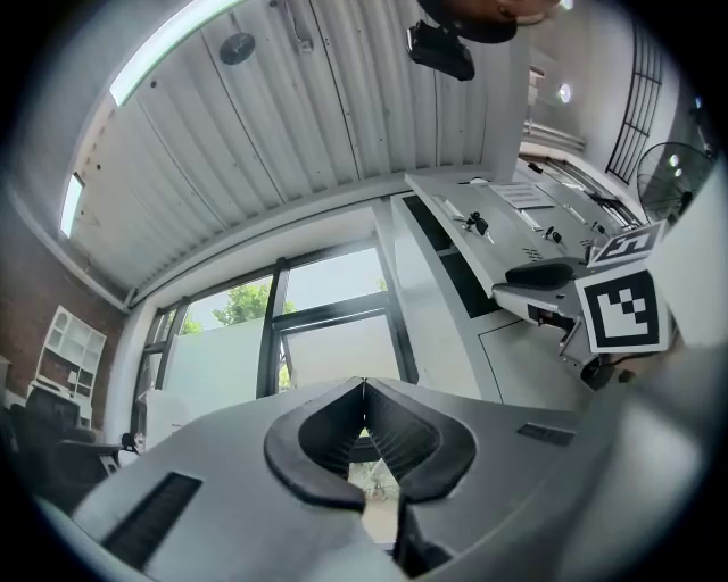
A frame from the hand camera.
i need the depth for point column 295, row 175
Report lengths in centimetres.
125.6cm.
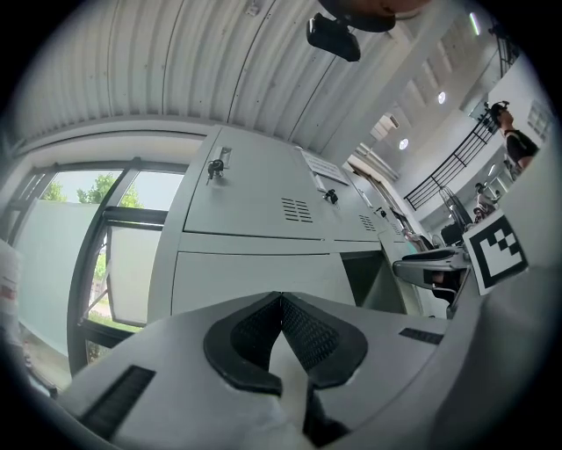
i need the depth for point column 306, row 256
Report lengths in centimetres.
23.4cm.
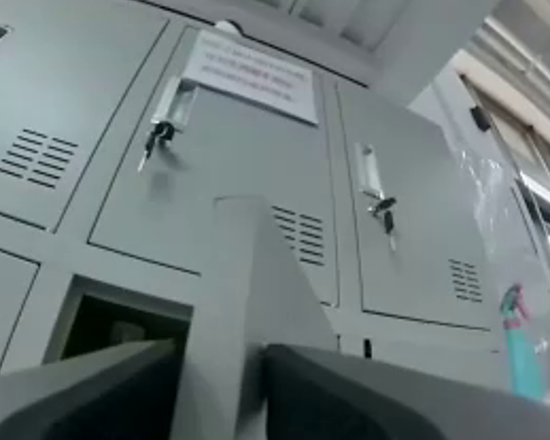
i need the depth for point column 480, row 98
Report lengths in centimetres.
387.5cm.
